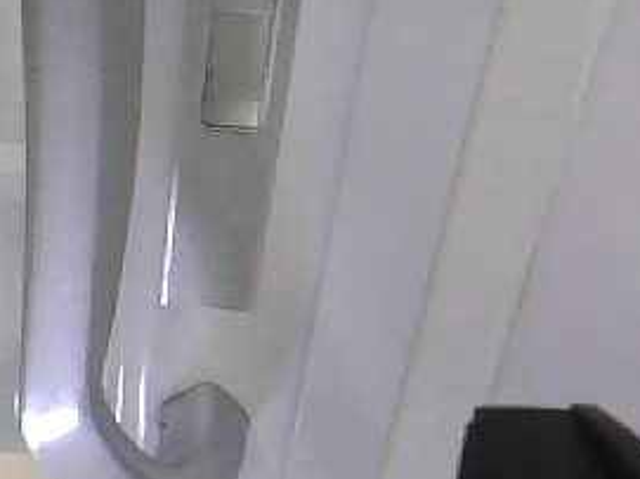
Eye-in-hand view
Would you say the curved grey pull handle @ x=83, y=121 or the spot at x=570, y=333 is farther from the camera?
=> the spot at x=570, y=333
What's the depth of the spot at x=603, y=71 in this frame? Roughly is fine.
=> ~305 millimeters
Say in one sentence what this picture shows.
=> It is a close-up of a pale grey or white panel with a shiny curved handle on the left and a dark gripper part in the lower right corner.
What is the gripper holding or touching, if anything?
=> Nothing that can be seen
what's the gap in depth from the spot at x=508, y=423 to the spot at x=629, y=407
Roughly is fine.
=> ~274 millimeters
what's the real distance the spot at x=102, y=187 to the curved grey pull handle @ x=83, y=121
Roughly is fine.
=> ~17 millimeters
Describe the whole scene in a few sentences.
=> A smooth, pale panel with slanting lines and ridges fills most of the view. On the left is a glossy, light grey handle that curves at the bottom, with a recessed grey strip beside it. A black part, likely of the gripper, shows in the bottom right corner.
